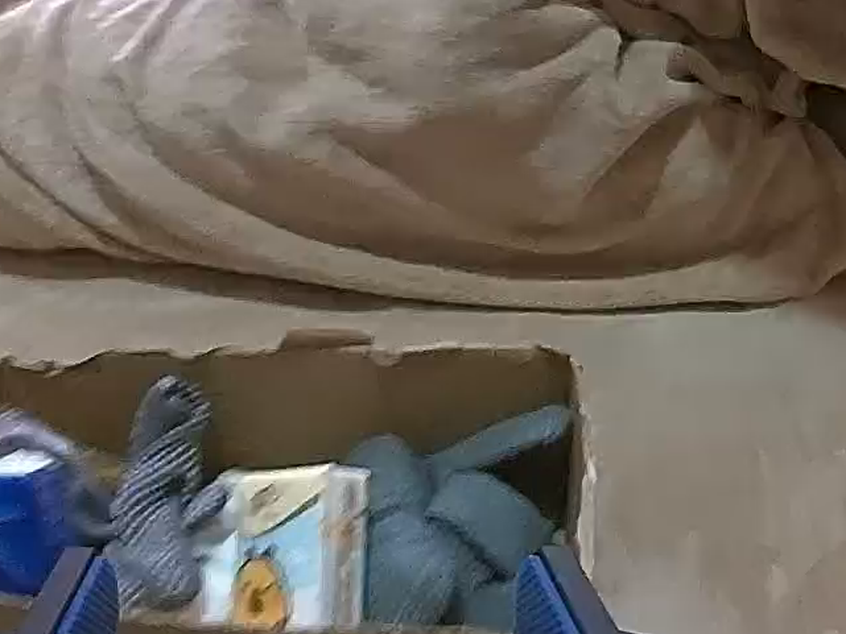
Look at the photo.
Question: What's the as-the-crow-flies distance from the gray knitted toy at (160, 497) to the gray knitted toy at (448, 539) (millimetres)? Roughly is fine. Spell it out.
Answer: one hundred six millimetres

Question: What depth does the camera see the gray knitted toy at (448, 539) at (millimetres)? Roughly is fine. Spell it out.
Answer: two hundred fifty-five millimetres

